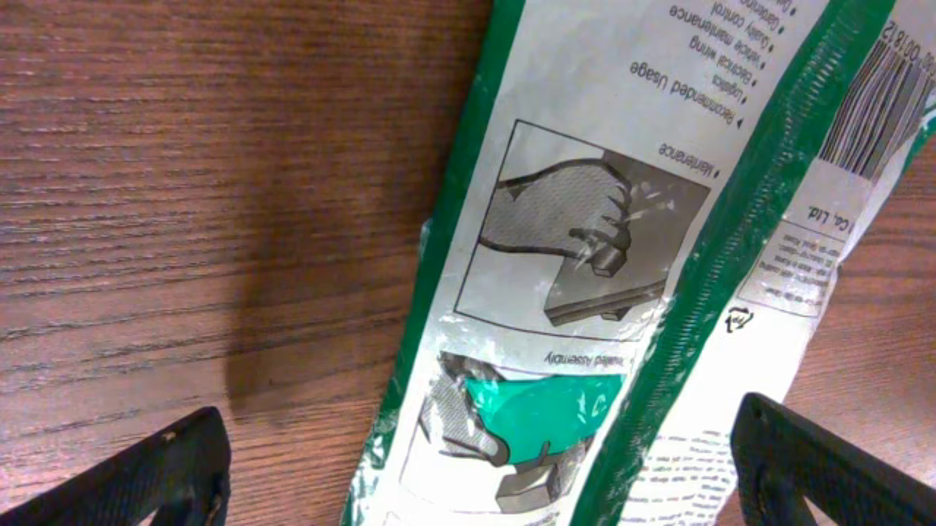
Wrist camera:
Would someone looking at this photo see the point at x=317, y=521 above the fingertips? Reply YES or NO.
NO
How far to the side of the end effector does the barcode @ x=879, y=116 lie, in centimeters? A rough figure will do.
right: 10 centimeters
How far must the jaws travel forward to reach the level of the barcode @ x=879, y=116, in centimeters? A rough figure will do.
5 centimeters
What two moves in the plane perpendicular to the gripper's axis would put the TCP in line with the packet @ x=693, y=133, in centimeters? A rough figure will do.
right: 5 centimeters, then up: 5 centimeters
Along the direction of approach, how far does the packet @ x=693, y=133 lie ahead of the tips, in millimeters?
29 millimeters
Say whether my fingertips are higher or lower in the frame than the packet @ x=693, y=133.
lower
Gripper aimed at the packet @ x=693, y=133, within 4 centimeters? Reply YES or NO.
NO
